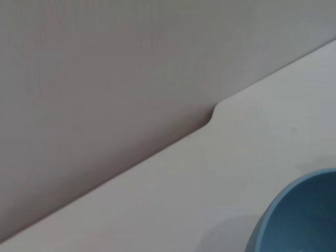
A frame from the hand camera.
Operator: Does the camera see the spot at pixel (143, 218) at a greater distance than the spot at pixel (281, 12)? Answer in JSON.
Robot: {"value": false}
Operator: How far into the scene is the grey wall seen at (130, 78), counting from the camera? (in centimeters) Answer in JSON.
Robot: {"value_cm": 32.2}
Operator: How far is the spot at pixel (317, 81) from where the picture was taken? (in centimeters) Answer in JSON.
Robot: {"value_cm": 51.7}
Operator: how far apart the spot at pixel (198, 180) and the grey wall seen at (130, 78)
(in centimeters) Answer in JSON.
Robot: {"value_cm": 13.3}
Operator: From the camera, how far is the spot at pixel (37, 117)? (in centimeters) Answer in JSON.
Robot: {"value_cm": 27.5}
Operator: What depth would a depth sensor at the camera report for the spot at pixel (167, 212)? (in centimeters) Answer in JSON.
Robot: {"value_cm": 32.3}
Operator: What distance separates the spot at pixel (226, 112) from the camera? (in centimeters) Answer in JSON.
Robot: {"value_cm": 45.0}
